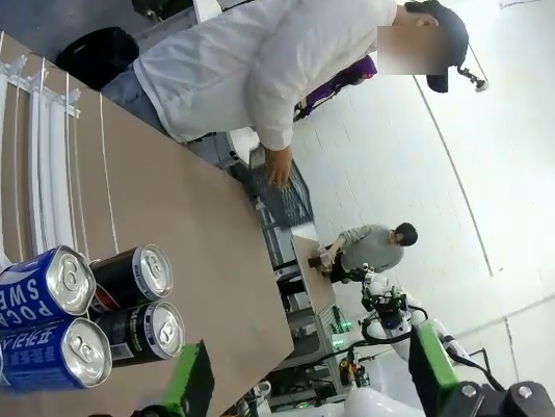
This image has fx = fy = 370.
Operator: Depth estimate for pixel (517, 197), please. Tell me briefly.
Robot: Around 388 cm.
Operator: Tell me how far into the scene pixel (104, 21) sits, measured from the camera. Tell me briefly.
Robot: Depth: 226 cm.
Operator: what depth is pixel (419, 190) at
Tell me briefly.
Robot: Estimated at 424 cm.
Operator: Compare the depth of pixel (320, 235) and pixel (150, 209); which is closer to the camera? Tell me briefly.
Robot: Pixel (150, 209) is closer.
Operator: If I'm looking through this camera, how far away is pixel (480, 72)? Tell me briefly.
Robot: It's about 406 cm away.
